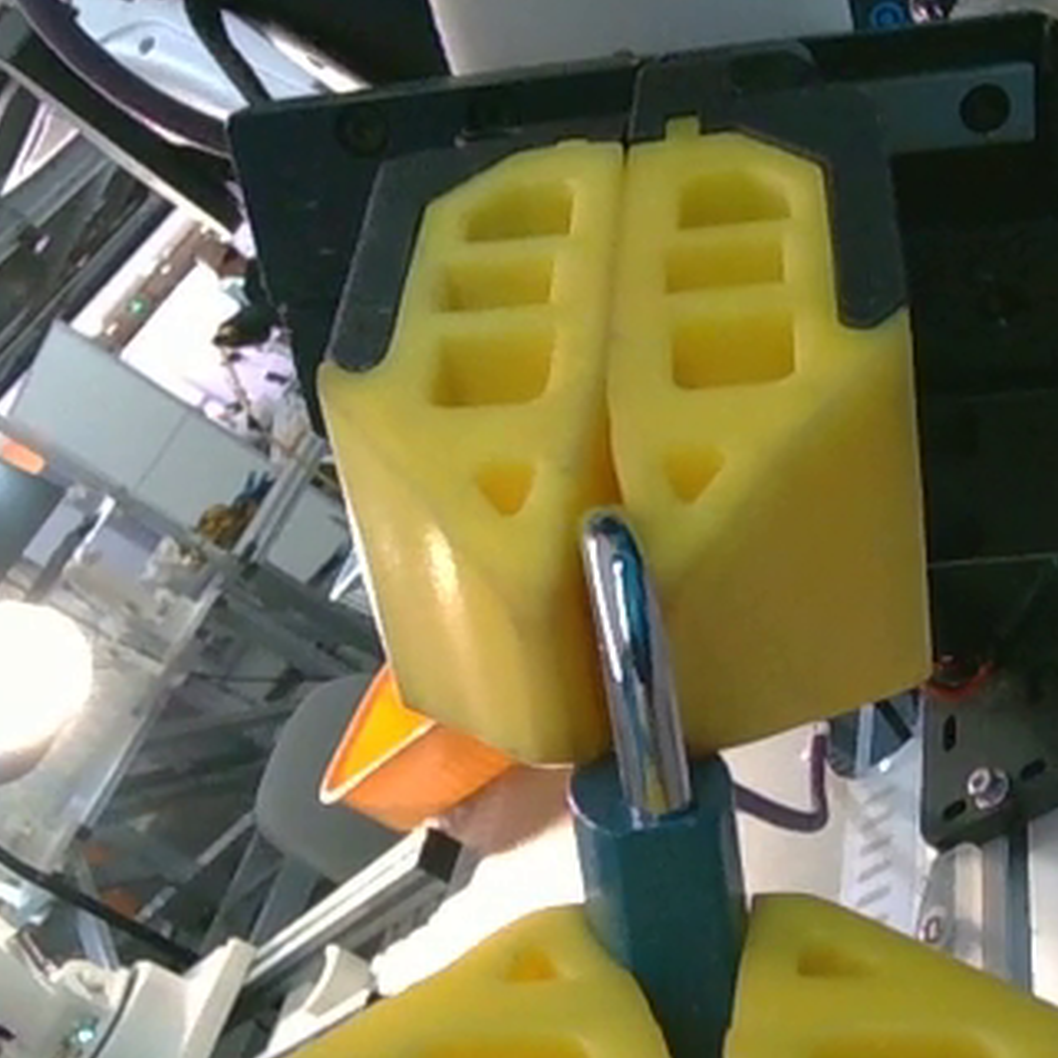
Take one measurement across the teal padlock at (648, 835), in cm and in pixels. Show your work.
True size: about 1.0 cm
Opposite edges: (579, 846), (732, 823)
Size in pixels = sqrt((732 - 579)^2 + (846 - 823)^2) = 155 px
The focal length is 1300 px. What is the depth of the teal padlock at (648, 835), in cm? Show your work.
Depth = focal length * true size / size in pixels = 1300 * 1.0 / 155 = 8.4 cm
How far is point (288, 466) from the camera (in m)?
3.88
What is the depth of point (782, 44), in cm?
14.8
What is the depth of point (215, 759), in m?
3.77
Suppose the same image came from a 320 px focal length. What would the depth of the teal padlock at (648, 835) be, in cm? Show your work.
Depth = focal length * true size / size in pixels = 320 * 1.0 / 155 = 2.1 cm
